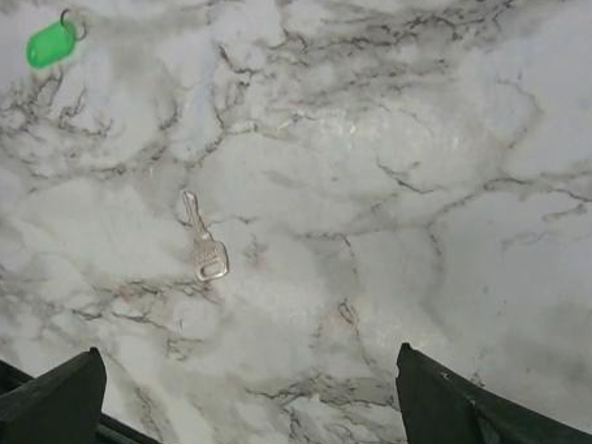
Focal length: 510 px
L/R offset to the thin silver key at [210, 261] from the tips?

1.1 in to the left

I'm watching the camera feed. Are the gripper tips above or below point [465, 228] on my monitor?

below

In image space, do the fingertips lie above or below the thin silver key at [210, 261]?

below

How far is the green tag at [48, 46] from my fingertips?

11.8 in

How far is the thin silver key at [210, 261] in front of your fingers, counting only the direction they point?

5.1 in

